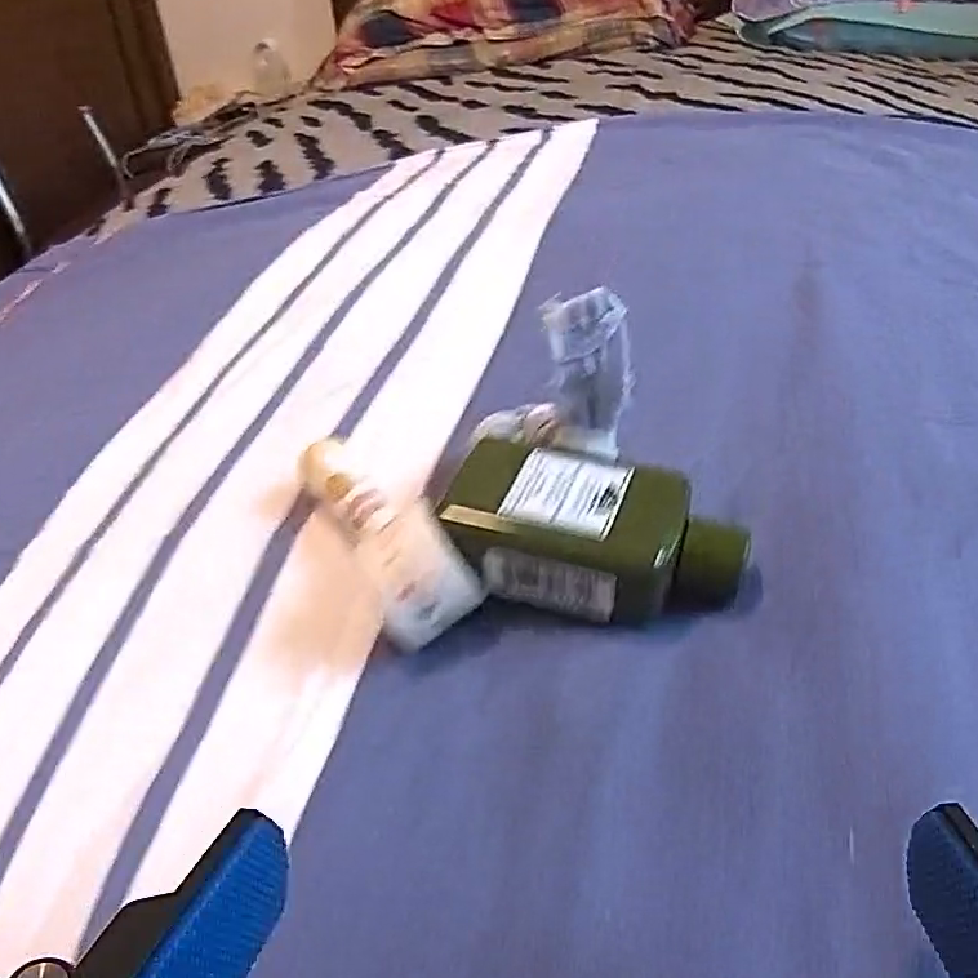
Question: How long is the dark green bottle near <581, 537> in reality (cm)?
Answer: about 8.1 centimeters

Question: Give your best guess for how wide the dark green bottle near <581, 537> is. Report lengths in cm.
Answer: about 4.3 centimeters

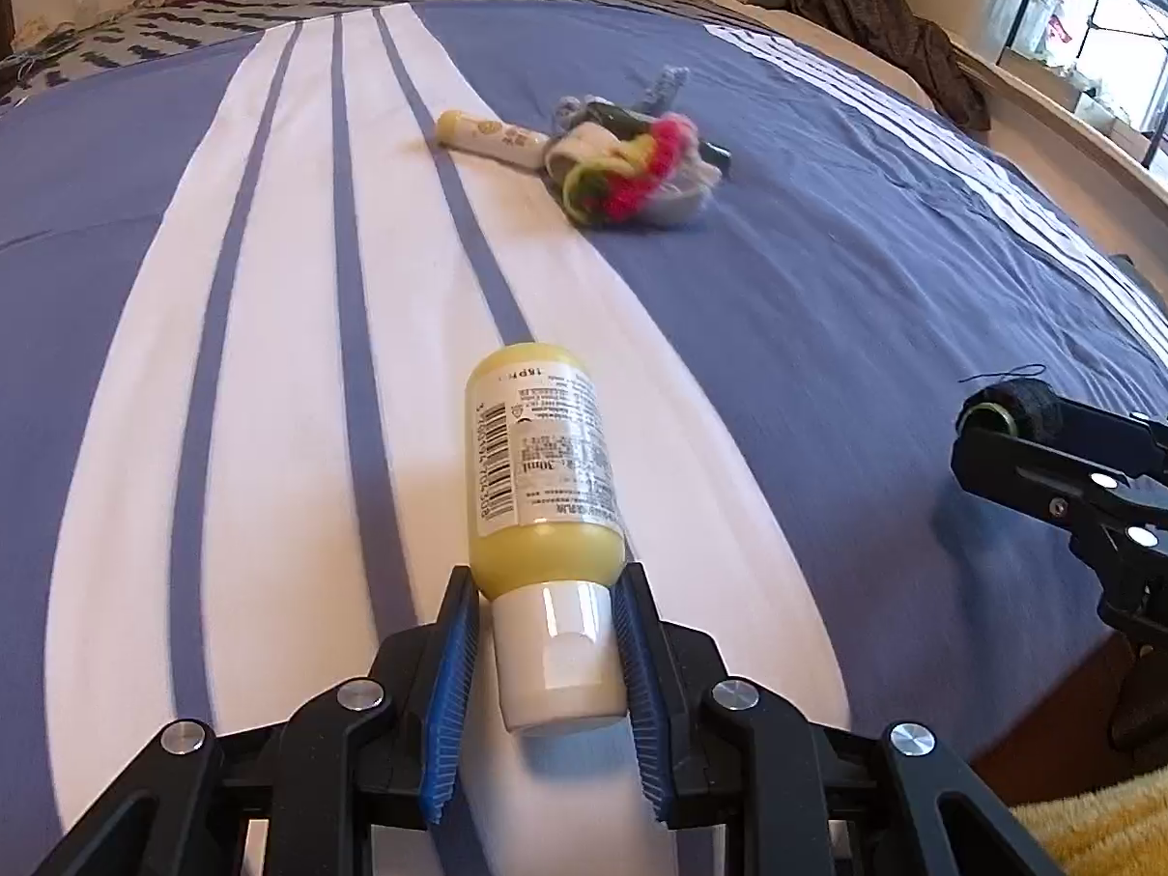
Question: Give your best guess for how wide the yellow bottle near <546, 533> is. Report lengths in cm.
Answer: about 2.8 centimeters

